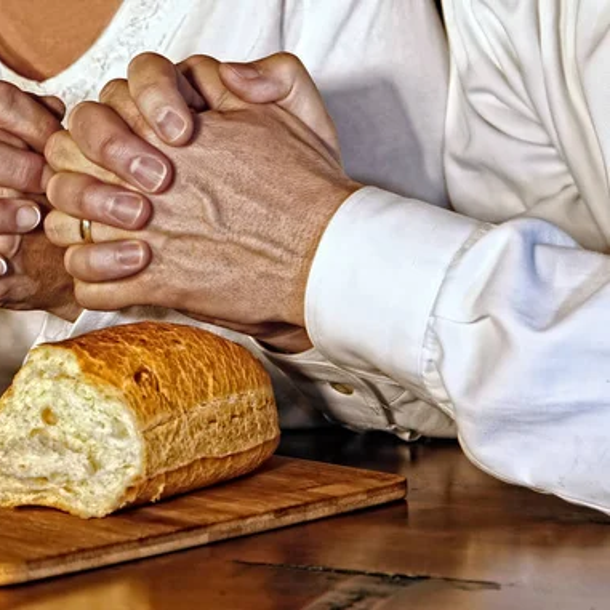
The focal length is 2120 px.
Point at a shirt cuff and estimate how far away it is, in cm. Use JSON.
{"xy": [381, 282], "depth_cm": 95.5}
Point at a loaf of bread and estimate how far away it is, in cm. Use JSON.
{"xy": [127, 421], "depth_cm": 91.3}
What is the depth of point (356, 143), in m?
1.21
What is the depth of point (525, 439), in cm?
92.3
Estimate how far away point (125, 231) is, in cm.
104.3
